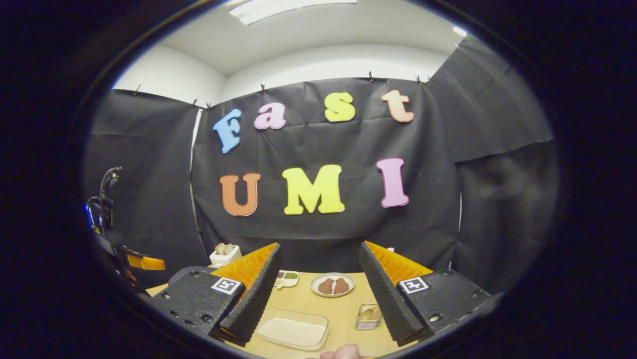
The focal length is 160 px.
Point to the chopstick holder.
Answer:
[368,317]

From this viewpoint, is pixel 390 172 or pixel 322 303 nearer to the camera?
pixel 322 303

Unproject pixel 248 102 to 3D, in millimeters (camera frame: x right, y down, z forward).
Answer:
(-549, -698, 990)

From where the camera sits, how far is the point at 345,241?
0.854 metres

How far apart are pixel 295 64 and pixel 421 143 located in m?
1.671

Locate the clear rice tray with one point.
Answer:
[293,333]

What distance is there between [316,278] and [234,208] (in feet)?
2.288

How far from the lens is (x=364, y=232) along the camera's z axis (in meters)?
0.844

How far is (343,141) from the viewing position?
92.7 cm

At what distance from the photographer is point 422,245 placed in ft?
2.474

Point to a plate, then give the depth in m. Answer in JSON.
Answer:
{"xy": [332, 284], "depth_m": 0.586}

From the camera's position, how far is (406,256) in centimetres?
76.8

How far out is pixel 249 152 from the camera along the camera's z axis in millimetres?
972

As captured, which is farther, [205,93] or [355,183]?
[205,93]

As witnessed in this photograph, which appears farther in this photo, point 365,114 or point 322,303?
point 365,114

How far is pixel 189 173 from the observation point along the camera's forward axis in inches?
33.77

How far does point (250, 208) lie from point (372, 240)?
0.780 m

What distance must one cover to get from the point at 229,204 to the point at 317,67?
173.6 cm

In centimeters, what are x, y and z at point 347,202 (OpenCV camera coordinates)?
(15.5, 12.7, 88.6)

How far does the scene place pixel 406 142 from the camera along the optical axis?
0.860 meters
